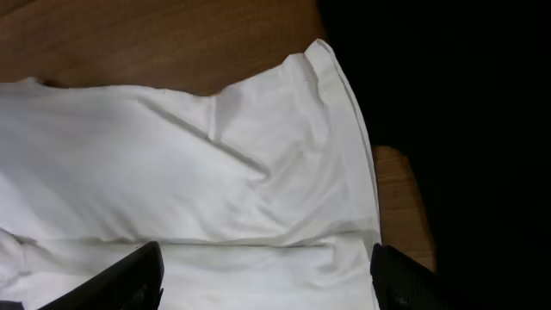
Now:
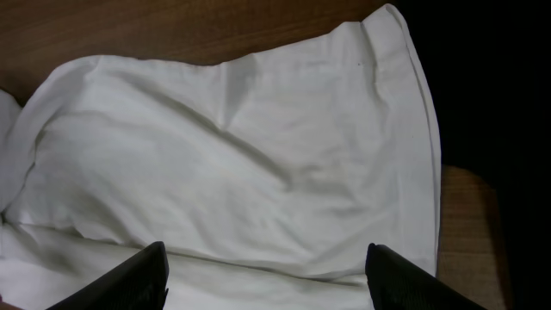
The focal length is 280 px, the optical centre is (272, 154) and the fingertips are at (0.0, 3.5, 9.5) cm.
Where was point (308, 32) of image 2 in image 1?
[268, 63]
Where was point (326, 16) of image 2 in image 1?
[280, 49]
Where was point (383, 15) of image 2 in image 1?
[316, 46]
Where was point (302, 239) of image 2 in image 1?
[278, 218]
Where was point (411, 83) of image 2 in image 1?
[341, 89]
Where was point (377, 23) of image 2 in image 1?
[313, 52]
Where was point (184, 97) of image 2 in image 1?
[185, 116]
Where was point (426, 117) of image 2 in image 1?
[354, 112]
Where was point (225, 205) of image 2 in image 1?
[218, 198]
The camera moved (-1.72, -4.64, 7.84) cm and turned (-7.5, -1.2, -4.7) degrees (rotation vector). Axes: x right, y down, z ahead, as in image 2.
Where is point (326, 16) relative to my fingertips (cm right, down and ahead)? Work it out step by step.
In image 1: (280, 49)
Lens distortion: small
Without the rotation = (280, 49) rotated by (7.5, 1.2, 4.7) degrees = (297, 6)
Disparity in x = 297 - 326 = -29 px
Pixels from centre = 297 - 272 = 25 px
Depth = (focal length · move right - pixels from centre · move ahead) / disparity = (280 · (-1.72) - 25 · 7.84) / (-29) = (-481.6 - 196) / (-29) = -677.6 / (-29) = 23.4 cm
Right of the camera = (x - centre x) · depth / focal length = (326 - 272) · 23.4 / 280 = 4.5 cm
Down from the camera = (y - centre y) · depth / focal length = (16 - 154) · 23.4 / 280 = -11.5 cm
Offset = (right, down, depth) - fingertips = (4.5, -11.5, 23.4) - (0.0, 3.5, 9.5) = (4.5, -15.0, 13.9) cm
Between the fingers? no
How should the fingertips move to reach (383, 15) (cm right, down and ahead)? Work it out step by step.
In image 1: (316, 46)
Lens distortion: small
Without the rotation = (316, 46) rotated by (7.5, 1.2, 4.7) degrees = (336, 5)
Disparity in x = 336 - 383 = -47 px
Pixels from centre = 336 - 272 = 64 px
Depth = (focal length · move right - pixels from centre · move ahead) / disparity = (280 · (-1.72) - 64 · 7.84) / (-47) = (-481.6 - 501.76) / (-47) = -983.36 / (-47) = 20.9 cm
Right of the camera ≈ 8.4 cm
Down from the camera ≈ -10.5 cm
Offset = (right, down, depth) - fingertips = (8.4, -10.5, 20.9) - (0.0, 3.5, 9.5) = (8.4, -14.0, 11.4) cm
Between the fingers? no
